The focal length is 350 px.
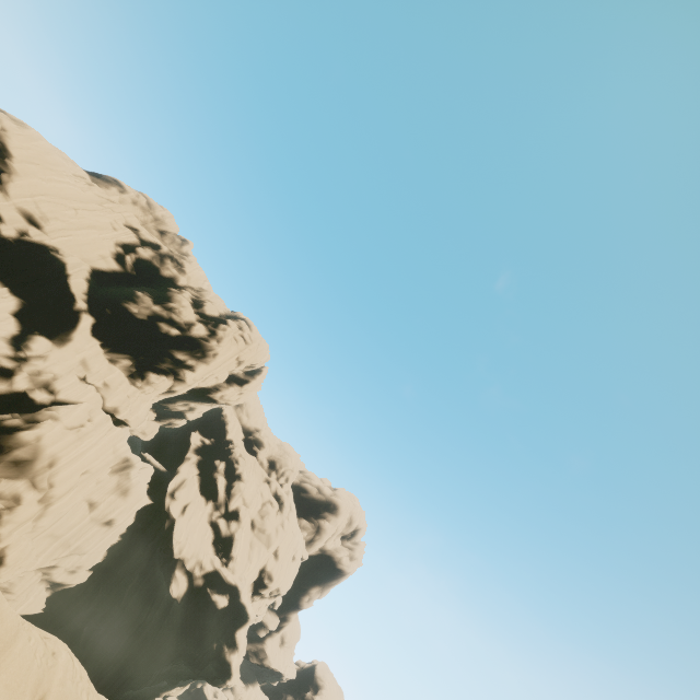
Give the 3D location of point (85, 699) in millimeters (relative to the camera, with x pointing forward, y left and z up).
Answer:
(10023, 7565, -10008)

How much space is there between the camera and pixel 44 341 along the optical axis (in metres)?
30.2

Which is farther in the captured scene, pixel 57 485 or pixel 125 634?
pixel 125 634

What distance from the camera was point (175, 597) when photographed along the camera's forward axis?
36906 mm

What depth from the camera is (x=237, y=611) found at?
127 feet

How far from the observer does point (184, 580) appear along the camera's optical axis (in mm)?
38312

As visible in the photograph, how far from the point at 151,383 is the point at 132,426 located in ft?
15.8

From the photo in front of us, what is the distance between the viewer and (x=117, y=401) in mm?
33438

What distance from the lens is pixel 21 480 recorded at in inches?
1057

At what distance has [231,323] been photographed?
4412 centimetres

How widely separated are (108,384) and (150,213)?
29.4 metres

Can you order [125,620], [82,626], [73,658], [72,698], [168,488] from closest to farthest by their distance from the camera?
[72,698], [73,658], [82,626], [125,620], [168,488]

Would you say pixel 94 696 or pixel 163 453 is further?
pixel 163 453

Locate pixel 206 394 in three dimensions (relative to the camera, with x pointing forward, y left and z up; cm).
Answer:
(4569, 1877, -578)

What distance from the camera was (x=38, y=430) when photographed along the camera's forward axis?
1039 inches

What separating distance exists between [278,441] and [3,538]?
4737 cm

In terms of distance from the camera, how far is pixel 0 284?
30.6m

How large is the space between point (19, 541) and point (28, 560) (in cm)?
269

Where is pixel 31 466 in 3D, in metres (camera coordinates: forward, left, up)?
(26.98, 24.58, -8.98)

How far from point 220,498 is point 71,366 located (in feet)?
88.9

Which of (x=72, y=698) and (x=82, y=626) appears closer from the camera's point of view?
(x=72, y=698)

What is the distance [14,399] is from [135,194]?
3434 cm

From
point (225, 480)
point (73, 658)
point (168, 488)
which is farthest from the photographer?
point (225, 480)
